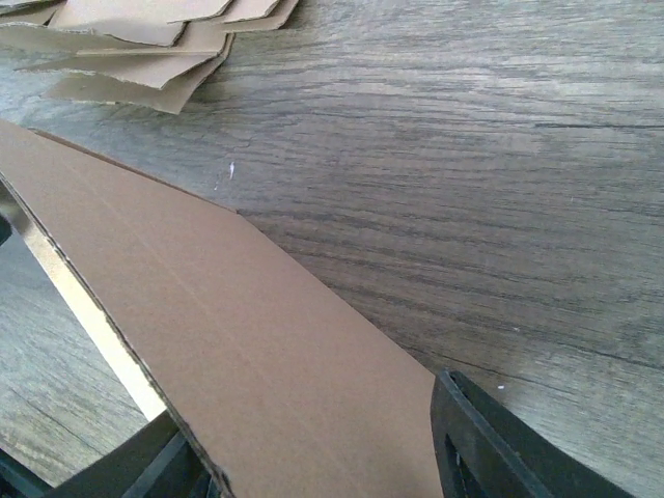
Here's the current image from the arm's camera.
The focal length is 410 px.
Estimate the camera's range to pixel (x=168, y=340). Answer in millimeters.
roughly 79 mm
Can you tell me which is farther away, pixel (x=118, y=16) or pixel (x=415, y=441)?
pixel (x=118, y=16)
Camera-to-pixel (x=527, y=18) range? Answer in millimeters.
roughly 211 mm
I'm trying to tell which is farther from the camera, pixel (x=276, y=61) or pixel (x=612, y=323).
pixel (x=276, y=61)
